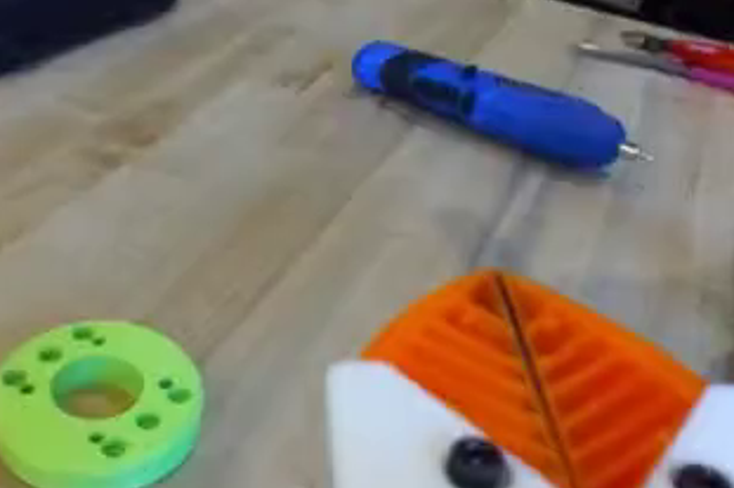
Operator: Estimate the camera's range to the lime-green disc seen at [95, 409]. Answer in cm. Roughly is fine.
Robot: 37 cm
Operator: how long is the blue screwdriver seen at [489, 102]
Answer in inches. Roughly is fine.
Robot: 8 in
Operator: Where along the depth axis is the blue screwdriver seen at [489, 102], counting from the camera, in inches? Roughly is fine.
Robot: 24 in
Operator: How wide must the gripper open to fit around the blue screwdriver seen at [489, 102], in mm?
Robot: 45 mm
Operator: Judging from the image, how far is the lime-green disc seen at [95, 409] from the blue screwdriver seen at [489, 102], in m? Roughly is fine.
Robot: 0.37 m
